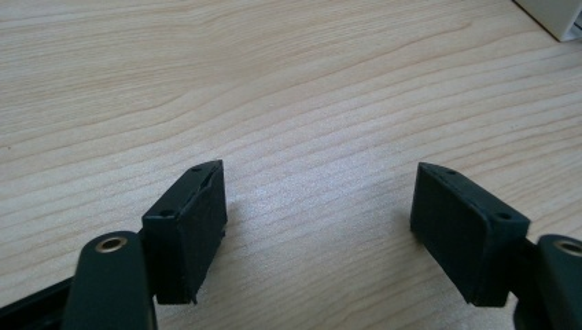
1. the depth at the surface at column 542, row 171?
11.8 centimeters
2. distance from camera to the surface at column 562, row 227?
10.7 centimeters
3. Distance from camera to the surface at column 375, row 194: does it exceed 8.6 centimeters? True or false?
true
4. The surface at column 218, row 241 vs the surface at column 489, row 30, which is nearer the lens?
the surface at column 218, row 241
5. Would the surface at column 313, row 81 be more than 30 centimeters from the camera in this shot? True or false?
false
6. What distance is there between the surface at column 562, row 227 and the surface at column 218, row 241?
12.0 centimeters
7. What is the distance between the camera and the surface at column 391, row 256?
10.2 centimeters
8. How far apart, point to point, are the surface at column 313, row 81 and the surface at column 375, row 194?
6.1 centimeters
